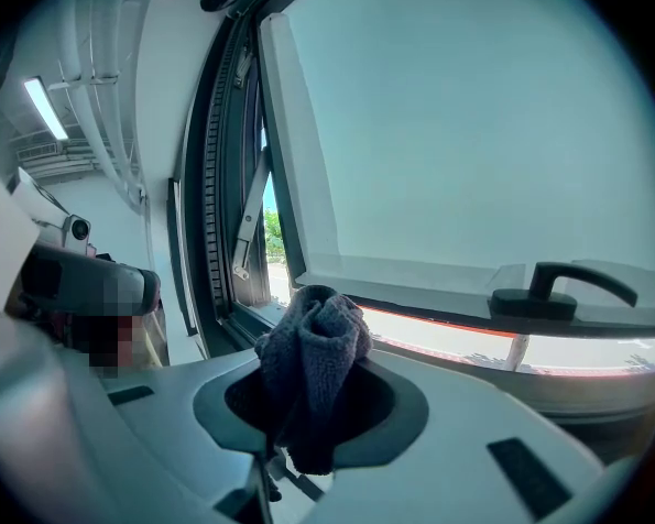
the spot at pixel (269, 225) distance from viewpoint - 34.3 cm
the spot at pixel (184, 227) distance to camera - 21.3 cm
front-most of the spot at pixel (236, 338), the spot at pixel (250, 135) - the spot at pixel (236, 338)
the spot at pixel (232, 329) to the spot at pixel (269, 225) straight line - 22.3 cm
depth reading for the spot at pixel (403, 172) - 20.5 cm
